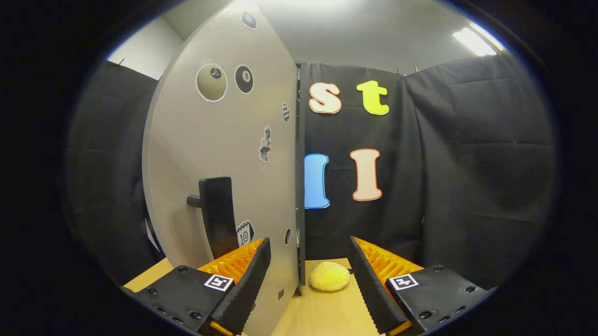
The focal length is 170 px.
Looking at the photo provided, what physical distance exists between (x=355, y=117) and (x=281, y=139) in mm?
668

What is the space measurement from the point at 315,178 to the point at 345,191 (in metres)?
0.17

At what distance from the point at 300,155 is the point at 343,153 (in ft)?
1.61

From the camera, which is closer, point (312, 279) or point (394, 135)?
point (312, 279)

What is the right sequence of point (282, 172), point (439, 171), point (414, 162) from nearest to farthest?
point (282, 172)
point (439, 171)
point (414, 162)

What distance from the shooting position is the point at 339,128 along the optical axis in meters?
0.86

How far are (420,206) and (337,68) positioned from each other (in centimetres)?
105.8

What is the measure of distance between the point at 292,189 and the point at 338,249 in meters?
0.69

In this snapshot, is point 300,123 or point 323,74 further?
point 323,74

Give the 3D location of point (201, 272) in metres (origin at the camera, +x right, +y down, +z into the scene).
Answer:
(-0.060, 0.070, 0.069)

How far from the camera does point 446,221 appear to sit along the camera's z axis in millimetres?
521

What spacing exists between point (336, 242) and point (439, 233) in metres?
0.57

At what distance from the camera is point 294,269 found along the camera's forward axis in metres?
0.41

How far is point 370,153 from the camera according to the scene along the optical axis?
0.84 m

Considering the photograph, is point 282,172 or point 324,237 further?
point 324,237

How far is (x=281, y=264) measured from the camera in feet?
1.09

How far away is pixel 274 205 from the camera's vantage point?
317 millimetres

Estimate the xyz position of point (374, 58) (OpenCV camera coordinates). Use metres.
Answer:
(0.512, -0.917, 0.865)

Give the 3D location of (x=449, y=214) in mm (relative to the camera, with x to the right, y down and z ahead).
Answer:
(691, 242, 515)

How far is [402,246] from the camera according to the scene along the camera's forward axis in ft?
2.50

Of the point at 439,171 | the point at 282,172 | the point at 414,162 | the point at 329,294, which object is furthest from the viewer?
the point at 414,162

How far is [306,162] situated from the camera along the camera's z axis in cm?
86.0

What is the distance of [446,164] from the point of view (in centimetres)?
57.4
